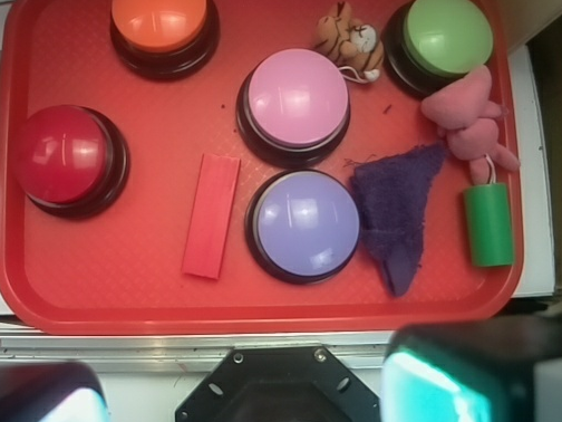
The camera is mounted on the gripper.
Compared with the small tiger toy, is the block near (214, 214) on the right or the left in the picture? left
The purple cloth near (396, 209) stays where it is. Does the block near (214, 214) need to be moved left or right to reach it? right
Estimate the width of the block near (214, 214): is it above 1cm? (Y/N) Y.
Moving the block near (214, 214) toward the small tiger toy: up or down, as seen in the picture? up
